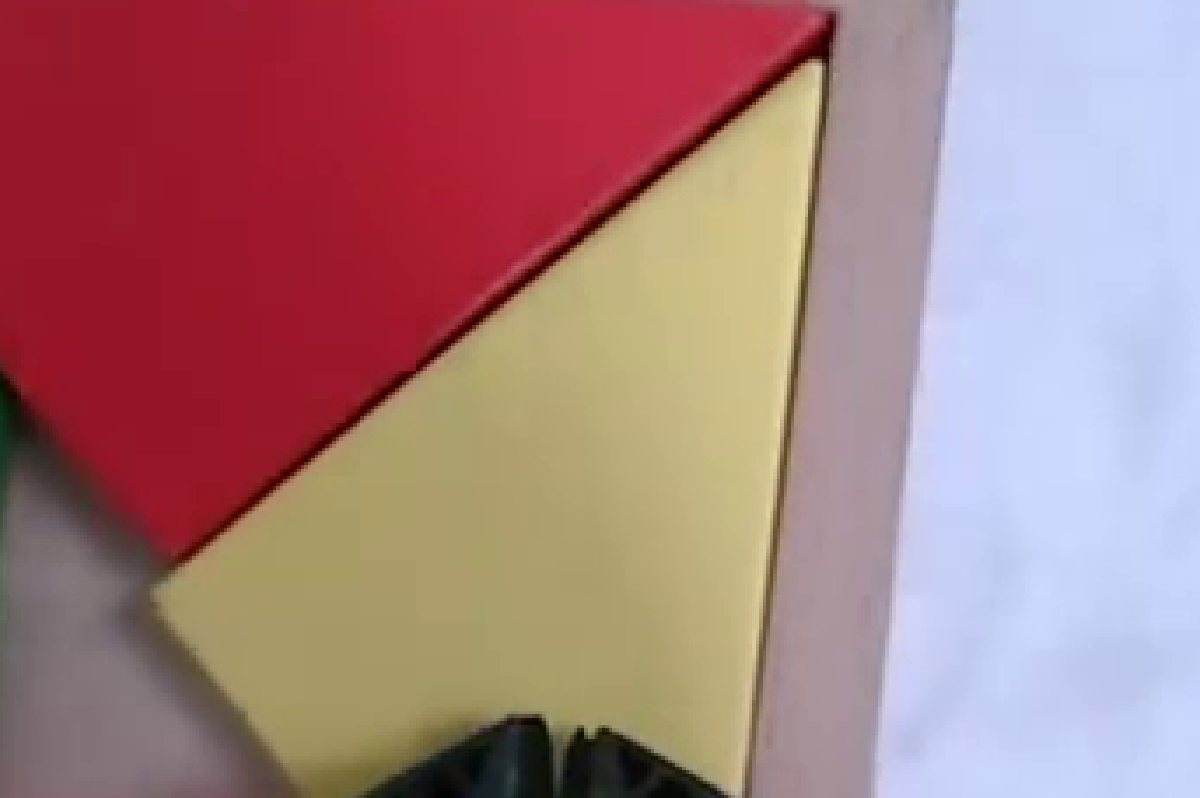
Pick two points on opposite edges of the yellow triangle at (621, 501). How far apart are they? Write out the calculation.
Physical size ≈ 3.5 cm
Edge pixels: (480, 327), (753, 664)
Size in the image = √((753 - 480)² + (664 - 327)²) = 434 px
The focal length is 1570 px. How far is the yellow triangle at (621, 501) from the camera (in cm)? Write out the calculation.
Depth = focal length × physical size / size in the image = 1570 × 3.5 / 434 = 12.7 cm
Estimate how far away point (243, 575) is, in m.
0.126
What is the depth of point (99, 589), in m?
0.130
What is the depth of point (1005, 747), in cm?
13.3
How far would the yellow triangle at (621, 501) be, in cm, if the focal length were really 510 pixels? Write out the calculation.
Depth = focal length × physical size / size in the image = 510 × 3.5 / 434 = 4.1 cm
